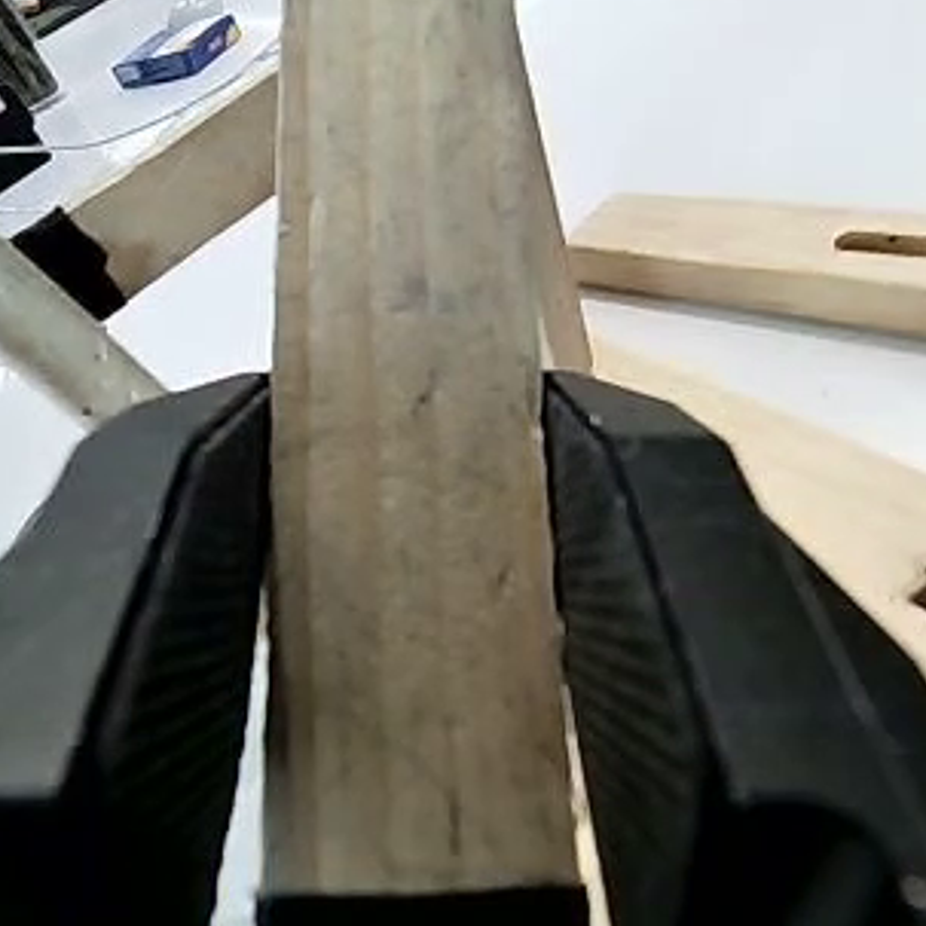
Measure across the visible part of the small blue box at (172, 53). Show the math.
True size ≈ 12.3 cm
Edges: (113, 69), (237, 37)
Apparent size = √((237 - 113)² + (69 - 37)²) = 128 px
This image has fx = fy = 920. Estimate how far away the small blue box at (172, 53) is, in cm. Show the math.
Depth = focal length · true size / apparent size = 920 · 12.3 / 128 = 88.4 cm
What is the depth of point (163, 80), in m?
0.843
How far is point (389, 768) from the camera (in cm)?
7.9
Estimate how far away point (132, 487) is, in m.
0.073
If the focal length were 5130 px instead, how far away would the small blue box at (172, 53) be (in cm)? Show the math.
Depth = focal length · true size / apparent size = 5130 · 12.3 / 128 = 493.0 cm
